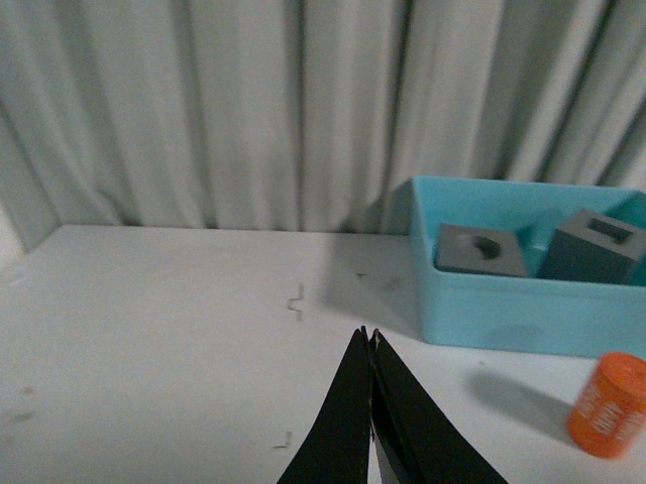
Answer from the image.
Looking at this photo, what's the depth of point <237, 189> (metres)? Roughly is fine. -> 0.59
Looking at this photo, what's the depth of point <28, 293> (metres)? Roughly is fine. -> 0.51
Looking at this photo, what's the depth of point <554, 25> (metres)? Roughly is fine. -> 0.47
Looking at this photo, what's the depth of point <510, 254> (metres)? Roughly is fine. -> 0.45
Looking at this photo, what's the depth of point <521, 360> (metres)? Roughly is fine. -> 0.43
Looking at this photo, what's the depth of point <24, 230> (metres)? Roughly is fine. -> 0.58
